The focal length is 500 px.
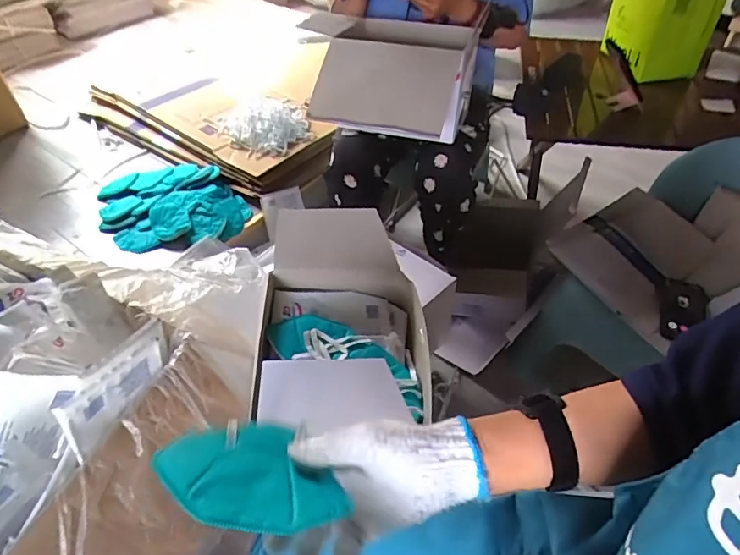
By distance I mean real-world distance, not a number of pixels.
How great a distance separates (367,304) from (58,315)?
0.41 m

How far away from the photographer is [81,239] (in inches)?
57.57

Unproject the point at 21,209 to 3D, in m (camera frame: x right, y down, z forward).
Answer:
(-1.101, -0.215, 1.569)

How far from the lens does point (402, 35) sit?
1.20 meters

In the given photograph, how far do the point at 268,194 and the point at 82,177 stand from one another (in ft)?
2.30

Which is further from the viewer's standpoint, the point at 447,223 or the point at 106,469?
the point at 447,223

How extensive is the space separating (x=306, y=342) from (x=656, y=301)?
704 mm

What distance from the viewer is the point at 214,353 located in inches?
26.04

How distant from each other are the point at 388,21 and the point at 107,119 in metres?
1.22

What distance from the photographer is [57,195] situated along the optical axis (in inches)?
62.89

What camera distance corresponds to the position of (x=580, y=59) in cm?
148.7

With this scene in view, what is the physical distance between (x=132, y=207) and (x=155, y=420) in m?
1.11

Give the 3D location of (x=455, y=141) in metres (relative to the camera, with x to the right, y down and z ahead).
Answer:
(0.189, -0.302, 1.104)

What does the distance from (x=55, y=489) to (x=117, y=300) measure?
25.7cm

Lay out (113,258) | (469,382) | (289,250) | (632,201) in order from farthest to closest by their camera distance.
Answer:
(113,258) → (469,382) → (632,201) → (289,250)

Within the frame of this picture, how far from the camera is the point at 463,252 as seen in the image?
127.7cm

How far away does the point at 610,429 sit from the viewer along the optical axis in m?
0.40

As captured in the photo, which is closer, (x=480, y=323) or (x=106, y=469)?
(x=106, y=469)

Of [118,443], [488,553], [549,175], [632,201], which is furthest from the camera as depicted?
[549,175]

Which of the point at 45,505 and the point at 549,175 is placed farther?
the point at 549,175

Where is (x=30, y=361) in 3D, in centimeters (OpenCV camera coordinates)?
(-33.1, 8.2, 48.4)

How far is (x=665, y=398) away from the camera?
14.83 inches

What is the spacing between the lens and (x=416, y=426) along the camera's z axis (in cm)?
39.3
